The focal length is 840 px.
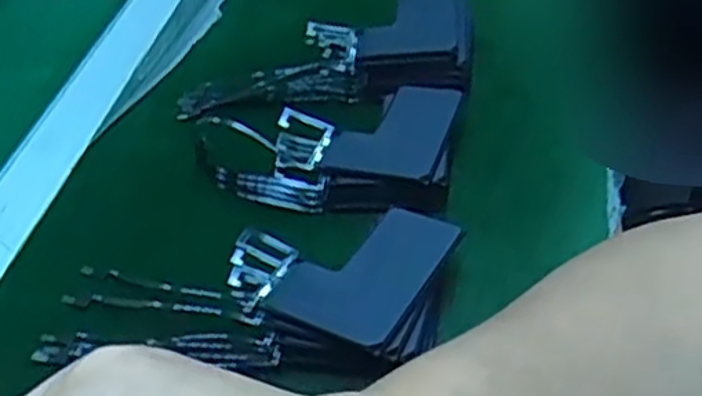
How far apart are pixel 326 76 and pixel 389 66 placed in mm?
39

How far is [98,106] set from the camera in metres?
0.527

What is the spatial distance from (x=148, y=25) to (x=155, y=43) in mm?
41

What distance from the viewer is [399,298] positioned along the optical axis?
0.346 metres

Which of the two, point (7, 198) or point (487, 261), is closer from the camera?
point (487, 261)

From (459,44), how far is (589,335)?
10.47 inches

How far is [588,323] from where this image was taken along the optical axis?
0.846 feet

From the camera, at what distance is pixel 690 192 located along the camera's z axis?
1.340 m

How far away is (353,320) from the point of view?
1.103ft

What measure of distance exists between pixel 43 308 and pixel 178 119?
155 mm

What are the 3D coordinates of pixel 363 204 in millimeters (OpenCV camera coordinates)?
(6, 3, 426)

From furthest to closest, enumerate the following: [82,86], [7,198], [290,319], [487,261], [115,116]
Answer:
[82,86], [115,116], [7,198], [487,261], [290,319]

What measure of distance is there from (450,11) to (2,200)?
27.7 cm

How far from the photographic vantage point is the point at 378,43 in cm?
48.6

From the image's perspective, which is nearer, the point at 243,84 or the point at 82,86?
the point at 243,84

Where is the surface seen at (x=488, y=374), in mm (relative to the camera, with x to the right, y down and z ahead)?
(37, 47, 226)

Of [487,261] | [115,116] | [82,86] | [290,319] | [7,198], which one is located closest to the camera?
[290,319]

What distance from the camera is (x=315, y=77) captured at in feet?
1.633

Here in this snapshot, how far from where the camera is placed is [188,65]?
542 mm

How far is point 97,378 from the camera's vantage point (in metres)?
0.174

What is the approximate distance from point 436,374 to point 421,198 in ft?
0.648

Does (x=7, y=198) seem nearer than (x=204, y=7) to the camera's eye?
Yes

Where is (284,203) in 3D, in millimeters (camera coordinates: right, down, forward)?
(-34, 3, 433)
